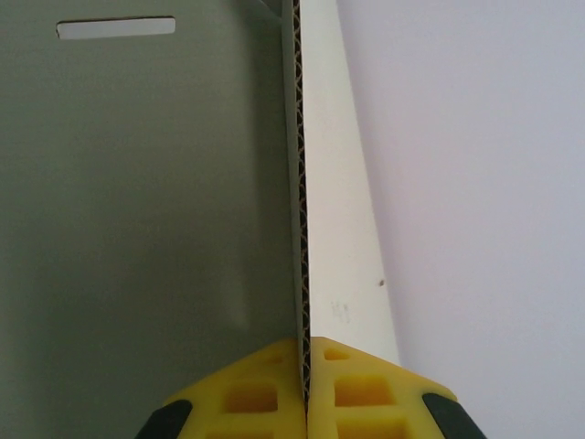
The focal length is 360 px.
Can you estimate how far the paper box @ <137, 183> is from the spot at <107, 142>? Answer in mm. A rough figure will do. Write numbers in words.
Answer:
Thirteen millimetres
How far apart are the spot at <153, 281> and the spot at <494, 273> in real space, point to point? Answer in mm. A rough figure will do. Write numbers in words.
Answer:
Four hundred forty millimetres
Please report the distance between the lens and the paper box @ <137, 183>. Answer in mm. A rough figure will do. Write numbers in words.
Answer:
Ninety-two millimetres
Compare the depth of the spot at <162, 201> and the spot at <494, 273>. Which is farther?
Answer:
The spot at <494, 273>
Please compute the straight-line distance between the spot at <482, 103> and the spot at <355, 298>. Answer in mm. A rough figure will do. Write numbers in words.
Answer:
Two hundred fifty millimetres
